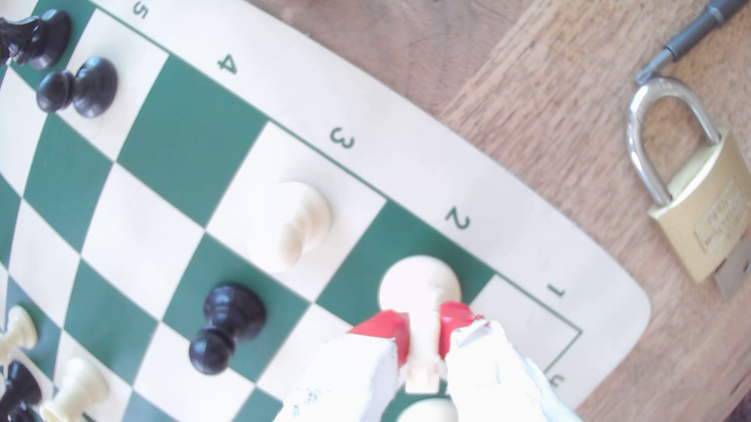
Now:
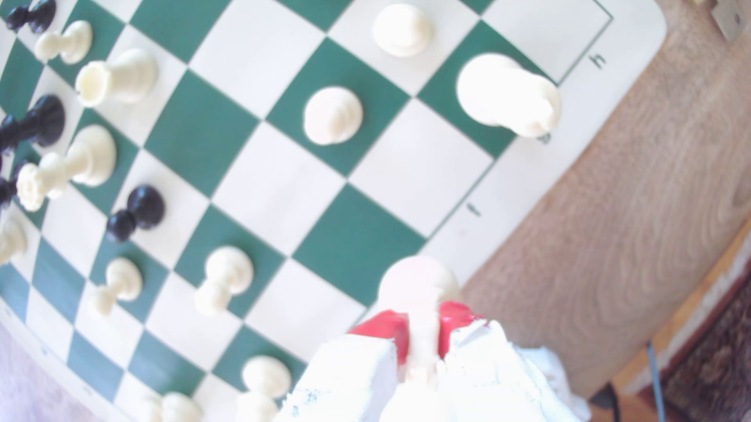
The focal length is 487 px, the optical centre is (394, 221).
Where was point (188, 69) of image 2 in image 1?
[134, 389]
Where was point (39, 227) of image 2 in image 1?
out of view
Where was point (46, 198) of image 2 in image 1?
out of view
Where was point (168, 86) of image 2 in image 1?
[121, 397]
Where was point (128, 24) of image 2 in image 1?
[63, 327]
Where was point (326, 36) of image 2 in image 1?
[256, 385]
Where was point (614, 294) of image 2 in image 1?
out of view
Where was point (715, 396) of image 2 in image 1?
out of view
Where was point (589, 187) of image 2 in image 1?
out of view
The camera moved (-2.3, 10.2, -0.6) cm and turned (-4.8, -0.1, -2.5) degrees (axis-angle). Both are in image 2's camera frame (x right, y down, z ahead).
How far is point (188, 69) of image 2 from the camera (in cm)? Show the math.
Match in image 1: (134, 389)
Lens distortion: too large to triangulate
Depth by eye ~ 15.5 cm
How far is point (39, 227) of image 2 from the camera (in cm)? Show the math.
Match in image 1: out of view, so can't triangulate
Depth by eye ~ 17.4 cm
